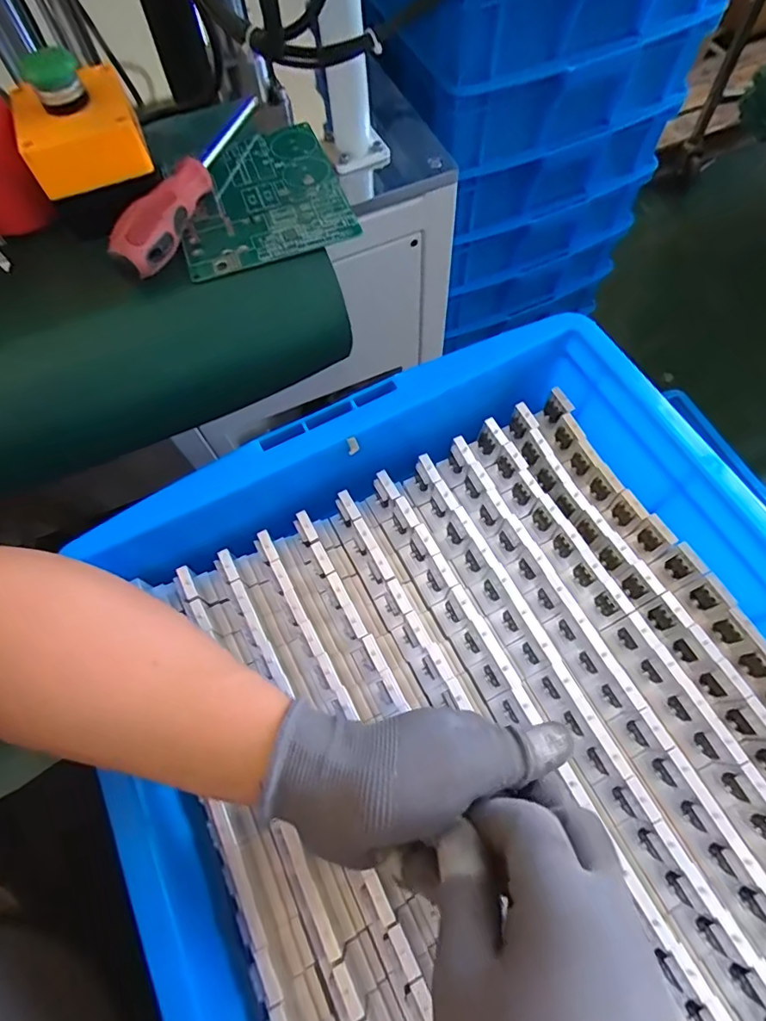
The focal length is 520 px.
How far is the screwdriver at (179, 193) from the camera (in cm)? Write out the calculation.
Edge pixels: (247, 97), (143, 280)
Physical span across the view ~ 14.7 cm
Span in pixels = sqrt((247 - 143)**2 + (280 - 97)**2) = 210 px
Distance from the camera = focal length * physical span / span in pixels = 520 * 14.7 / 210 = 36.4 cm
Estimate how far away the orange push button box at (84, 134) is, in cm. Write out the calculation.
Edge pixels: (17, 149), (136, 115)
Physical span across the view ~ 8.0 cm
Span in pixels = sqrt((136 - 17)**2 + (149 - 115)**2) = 124 px
Distance from the camera = focal length * physical span / span in pixels = 520 * 8.0 / 124 = 33.5 cm
